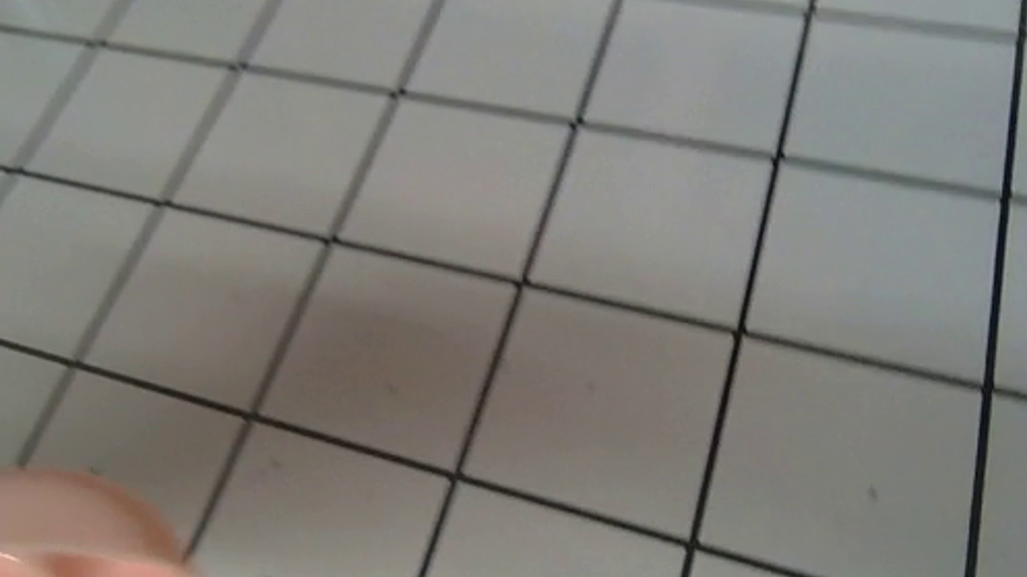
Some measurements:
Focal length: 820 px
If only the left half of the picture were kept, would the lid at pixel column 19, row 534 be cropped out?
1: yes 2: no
2
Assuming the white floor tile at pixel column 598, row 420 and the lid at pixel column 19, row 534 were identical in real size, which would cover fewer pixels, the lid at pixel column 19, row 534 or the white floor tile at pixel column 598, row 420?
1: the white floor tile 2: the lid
1
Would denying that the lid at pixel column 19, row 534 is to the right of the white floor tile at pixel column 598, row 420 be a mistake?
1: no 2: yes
1
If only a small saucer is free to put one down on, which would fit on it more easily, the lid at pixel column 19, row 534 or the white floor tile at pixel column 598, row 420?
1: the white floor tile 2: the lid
2
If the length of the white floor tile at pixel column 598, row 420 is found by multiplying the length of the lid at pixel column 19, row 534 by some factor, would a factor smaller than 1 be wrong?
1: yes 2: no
1
